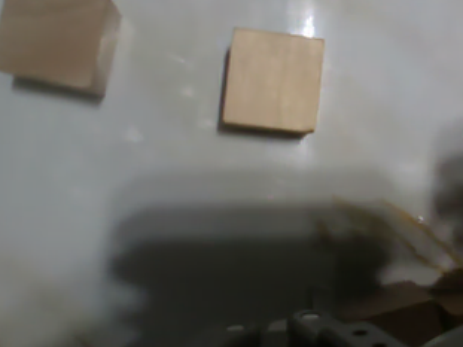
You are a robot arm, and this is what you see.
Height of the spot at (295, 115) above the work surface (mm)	30
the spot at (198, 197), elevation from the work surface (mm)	0
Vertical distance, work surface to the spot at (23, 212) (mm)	0
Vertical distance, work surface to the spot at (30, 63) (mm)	31
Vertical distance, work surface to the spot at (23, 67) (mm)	31
